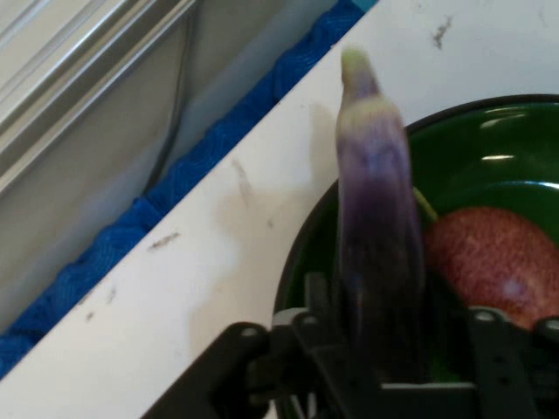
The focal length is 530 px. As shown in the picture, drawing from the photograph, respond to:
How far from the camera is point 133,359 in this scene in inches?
11.26

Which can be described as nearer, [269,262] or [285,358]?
[285,358]

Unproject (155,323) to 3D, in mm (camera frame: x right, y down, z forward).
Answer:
(-68, 63, 289)

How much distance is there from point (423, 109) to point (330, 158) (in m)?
0.057

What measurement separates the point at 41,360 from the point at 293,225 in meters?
0.158

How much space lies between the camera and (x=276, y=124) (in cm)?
30.4

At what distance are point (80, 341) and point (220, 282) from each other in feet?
0.276

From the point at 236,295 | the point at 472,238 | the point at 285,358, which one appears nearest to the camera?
the point at 285,358

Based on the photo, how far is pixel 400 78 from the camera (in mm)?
299

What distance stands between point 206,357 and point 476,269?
0.430 ft

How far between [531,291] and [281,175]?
0.141 meters

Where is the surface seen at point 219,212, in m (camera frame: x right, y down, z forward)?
(-0.034, 0.002, 0.298)

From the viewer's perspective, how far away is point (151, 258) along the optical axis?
0.298 m

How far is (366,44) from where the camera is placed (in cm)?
30.7

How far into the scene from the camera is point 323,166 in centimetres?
29.4

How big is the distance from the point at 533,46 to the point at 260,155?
6.28 inches

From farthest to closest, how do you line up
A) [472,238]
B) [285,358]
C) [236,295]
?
[236,295] > [472,238] > [285,358]

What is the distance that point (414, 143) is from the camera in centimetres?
26.7

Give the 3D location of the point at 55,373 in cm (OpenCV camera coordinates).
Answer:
(-12.3, 9.0, 29.1)

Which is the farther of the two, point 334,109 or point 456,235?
point 334,109

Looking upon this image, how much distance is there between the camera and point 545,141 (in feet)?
0.861

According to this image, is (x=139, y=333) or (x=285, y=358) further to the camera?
(x=139, y=333)

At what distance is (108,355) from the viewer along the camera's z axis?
0.947 ft
